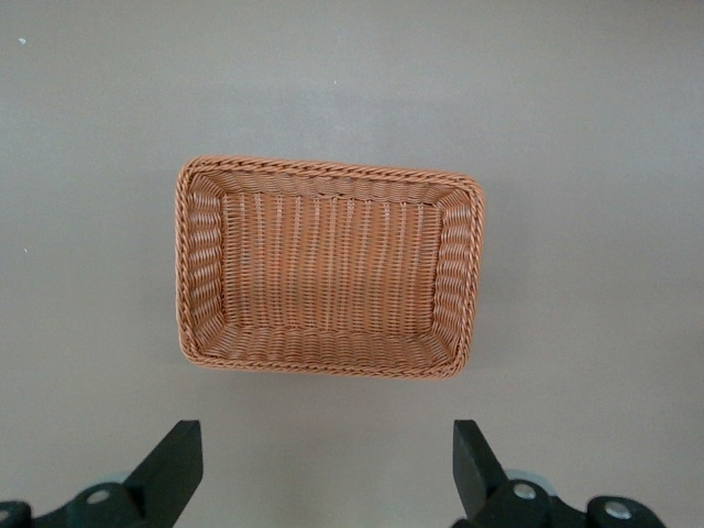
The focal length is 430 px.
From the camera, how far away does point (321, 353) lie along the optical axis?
0.52m

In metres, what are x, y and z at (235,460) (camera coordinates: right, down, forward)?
(-0.162, 0.260, 0.576)

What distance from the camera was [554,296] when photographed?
55.8 centimetres

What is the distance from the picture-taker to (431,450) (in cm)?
58.4

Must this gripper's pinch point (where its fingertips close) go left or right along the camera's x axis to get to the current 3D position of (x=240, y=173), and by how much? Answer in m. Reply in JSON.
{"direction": "left", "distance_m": 0.117}

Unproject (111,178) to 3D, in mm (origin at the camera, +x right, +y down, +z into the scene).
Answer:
(-295, -109, 513)

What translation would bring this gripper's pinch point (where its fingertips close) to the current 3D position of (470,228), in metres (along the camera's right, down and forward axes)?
(0.141, -0.108, 0.320)

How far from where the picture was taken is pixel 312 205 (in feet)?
1.73

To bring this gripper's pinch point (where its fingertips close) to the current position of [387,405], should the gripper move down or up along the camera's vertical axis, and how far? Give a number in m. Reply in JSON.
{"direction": "down", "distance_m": 0.121}

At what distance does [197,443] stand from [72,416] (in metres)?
0.54

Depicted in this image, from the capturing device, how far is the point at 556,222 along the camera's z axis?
54.2 centimetres

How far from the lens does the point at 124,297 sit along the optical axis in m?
0.54

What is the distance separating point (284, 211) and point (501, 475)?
0.45 meters

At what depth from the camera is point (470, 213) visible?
0.48 m

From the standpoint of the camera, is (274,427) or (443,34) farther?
(274,427)

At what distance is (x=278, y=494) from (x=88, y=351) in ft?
1.04

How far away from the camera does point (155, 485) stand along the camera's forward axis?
116 millimetres

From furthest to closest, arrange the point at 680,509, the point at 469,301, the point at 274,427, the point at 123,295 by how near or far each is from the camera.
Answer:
the point at 680,509, the point at 274,427, the point at 123,295, the point at 469,301

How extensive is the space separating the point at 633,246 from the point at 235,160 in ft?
1.66

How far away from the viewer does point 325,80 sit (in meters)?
0.50

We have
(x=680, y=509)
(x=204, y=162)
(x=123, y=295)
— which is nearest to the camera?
(x=204, y=162)

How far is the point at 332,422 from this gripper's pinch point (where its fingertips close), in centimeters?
43.3

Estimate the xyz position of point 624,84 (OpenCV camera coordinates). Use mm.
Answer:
(329, -226, 517)

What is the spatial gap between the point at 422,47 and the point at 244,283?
1.175 feet

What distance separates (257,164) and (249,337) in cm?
21.6

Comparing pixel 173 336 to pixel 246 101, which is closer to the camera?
pixel 246 101

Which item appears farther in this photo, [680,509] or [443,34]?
[680,509]
